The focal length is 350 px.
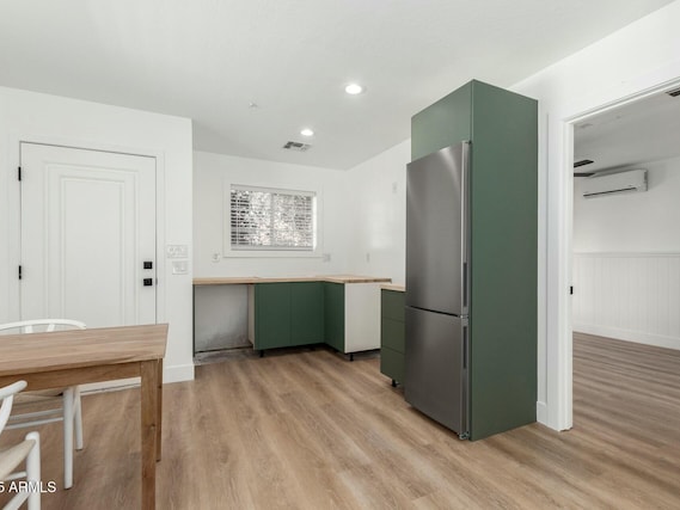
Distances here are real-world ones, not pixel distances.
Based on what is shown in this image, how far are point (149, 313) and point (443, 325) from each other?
264 cm

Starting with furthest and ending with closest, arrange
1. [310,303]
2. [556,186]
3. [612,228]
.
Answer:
[612,228] → [310,303] → [556,186]

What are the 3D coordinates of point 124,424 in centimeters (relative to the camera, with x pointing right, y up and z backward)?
(-147, -117, -249)

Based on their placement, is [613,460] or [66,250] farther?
[66,250]

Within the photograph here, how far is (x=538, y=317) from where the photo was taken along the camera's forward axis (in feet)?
7.90

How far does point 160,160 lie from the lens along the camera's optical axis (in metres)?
3.37

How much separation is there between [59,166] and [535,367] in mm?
4076

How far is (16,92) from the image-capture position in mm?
2941

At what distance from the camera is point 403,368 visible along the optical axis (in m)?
2.93

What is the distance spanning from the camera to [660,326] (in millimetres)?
4479

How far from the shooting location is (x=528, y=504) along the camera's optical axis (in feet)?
5.20

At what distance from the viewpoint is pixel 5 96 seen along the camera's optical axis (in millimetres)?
2916

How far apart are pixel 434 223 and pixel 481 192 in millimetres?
362

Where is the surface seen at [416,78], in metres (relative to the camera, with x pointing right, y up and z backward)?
(0.58, 1.32, -2.61)

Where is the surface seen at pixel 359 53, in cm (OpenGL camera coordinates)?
(13, 133, -231)

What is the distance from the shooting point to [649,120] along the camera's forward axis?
3294 mm

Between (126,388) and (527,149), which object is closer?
(527,149)

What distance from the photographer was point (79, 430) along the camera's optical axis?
83.1 inches

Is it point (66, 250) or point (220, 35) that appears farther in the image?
point (66, 250)

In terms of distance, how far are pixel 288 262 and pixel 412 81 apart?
3.04m

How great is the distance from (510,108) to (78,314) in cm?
378

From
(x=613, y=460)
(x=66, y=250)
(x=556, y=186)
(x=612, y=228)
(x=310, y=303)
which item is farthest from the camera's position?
(x=612, y=228)

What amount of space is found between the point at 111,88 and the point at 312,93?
5.21 feet
